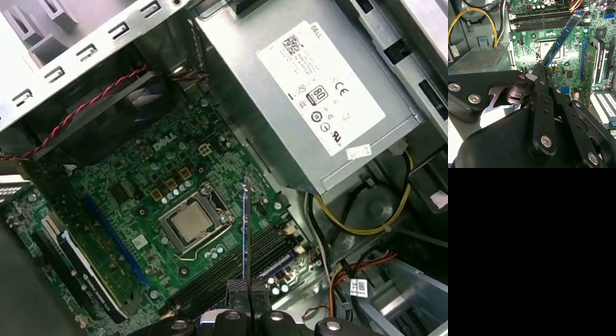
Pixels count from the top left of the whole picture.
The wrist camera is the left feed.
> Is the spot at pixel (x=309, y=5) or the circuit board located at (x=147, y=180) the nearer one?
It looks like the spot at pixel (x=309, y=5) is nearer.
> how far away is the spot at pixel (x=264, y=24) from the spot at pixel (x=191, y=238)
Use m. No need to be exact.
Just about 0.22 m.
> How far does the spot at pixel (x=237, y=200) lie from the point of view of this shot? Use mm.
Approximately 338 mm.
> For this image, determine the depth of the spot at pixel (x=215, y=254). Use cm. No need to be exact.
It's about 33 cm away.
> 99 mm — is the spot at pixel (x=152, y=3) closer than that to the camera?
no
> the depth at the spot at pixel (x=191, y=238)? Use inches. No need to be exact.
Maybe 13 in.
